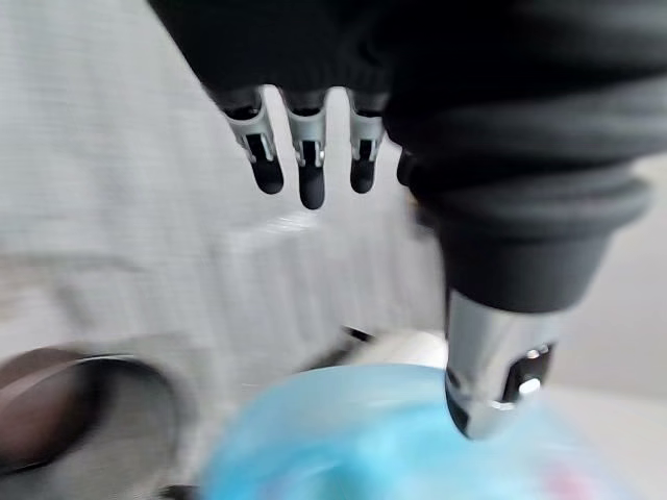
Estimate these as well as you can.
| 3D distance between the bag located at [406, 439] and the spot at pixel [375, 453] | 0.7 inches |
| the spot at pixel [490, 364] ↔ the spot at pixel [314, 68] distance | 2.6 inches |
| more distant: the spot at pixel [324, 297] or the bag located at [406, 439] | The spot at pixel [324, 297] |
| closer: the spot at pixel [490, 364] or the spot at pixel [56, 167] | The spot at pixel [490, 364] |
| the spot at pixel [375, 453] z distance from camera | 5.9 inches |
